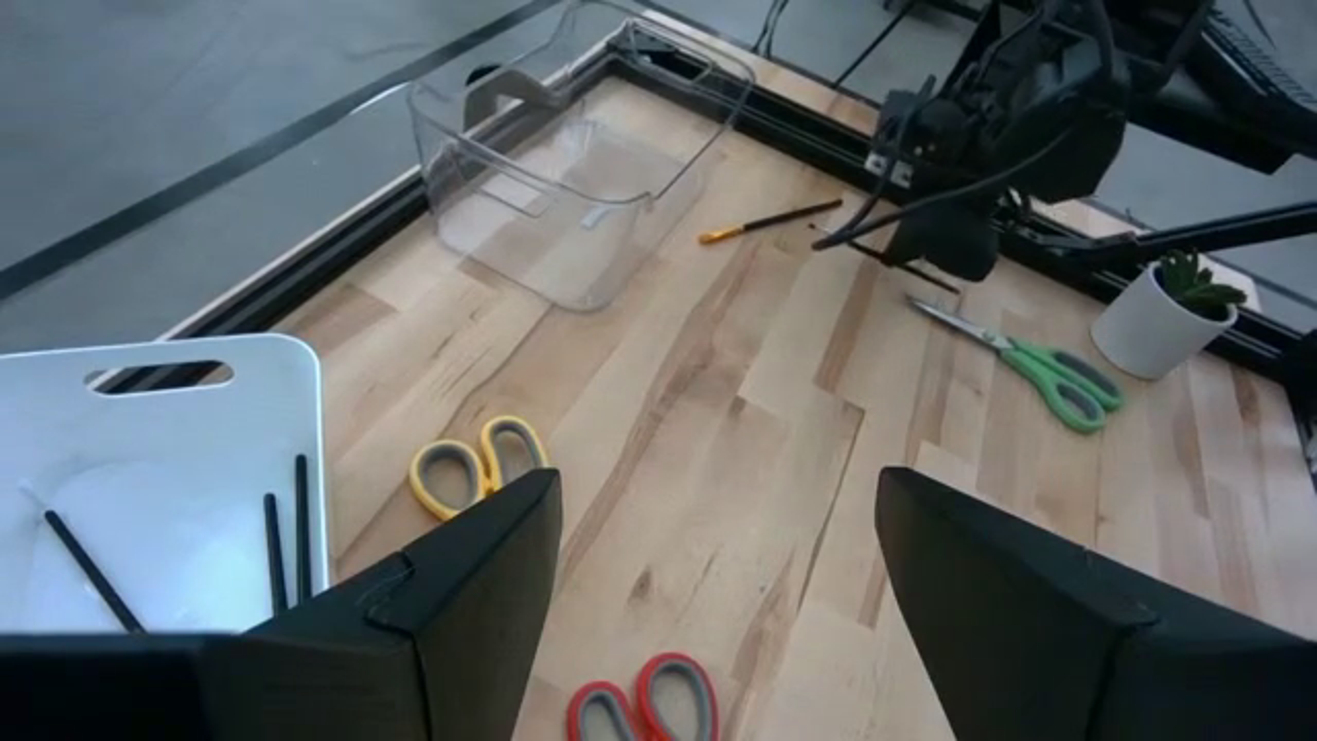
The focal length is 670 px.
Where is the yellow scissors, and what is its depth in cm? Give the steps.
Location: (426, 462)
Opposite edges: (414, 494), (531, 430)
Size in pixels = sqrt((531 - 414)**2 + (494 - 430)**2) = 133 px
Real size ~ 7.3 cm
Distance from the camera = focal length * real size / size in pixels = 670 * 7.3 / 133 = 36.8 cm
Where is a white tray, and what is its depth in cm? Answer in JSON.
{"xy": [153, 464], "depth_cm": 34.0}
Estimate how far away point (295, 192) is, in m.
1.699
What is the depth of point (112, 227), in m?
1.516
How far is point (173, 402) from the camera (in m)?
0.320
